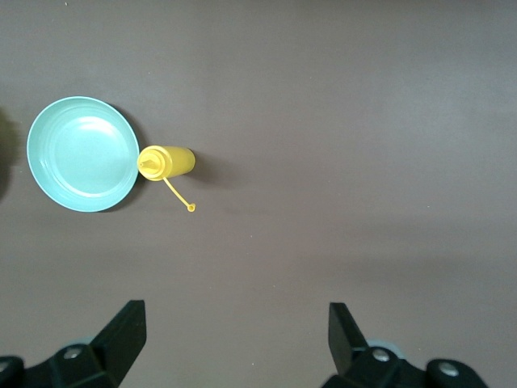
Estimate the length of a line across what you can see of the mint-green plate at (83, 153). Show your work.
Real span ≈ 19.8 cm
Edges: (82, 97), (82, 211)
Span in the image = 211 − 97 = 114 px
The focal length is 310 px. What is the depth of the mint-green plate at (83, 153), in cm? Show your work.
Depth = focal length × real span / span in the image = 310 × 19.8 / 114 = 53.8 cm
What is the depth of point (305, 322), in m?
0.598
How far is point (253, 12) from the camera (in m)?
0.516
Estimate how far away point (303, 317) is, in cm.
59.7
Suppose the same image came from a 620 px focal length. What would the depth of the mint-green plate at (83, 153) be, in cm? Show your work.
Depth = focal length × real span / span in the image = 620 × 19.8 / 114 = 107.7 cm
